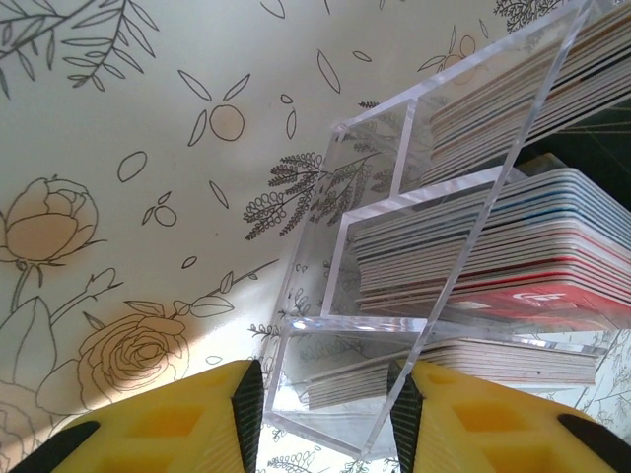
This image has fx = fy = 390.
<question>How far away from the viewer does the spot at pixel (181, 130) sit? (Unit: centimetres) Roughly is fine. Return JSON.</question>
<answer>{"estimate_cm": 9}</answer>
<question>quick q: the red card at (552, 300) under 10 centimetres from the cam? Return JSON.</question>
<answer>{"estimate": true}</answer>
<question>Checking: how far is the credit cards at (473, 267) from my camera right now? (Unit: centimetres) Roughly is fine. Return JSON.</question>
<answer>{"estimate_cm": 8}</answer>
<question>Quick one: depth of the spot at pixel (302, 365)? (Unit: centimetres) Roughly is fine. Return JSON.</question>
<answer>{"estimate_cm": 11}</answer>
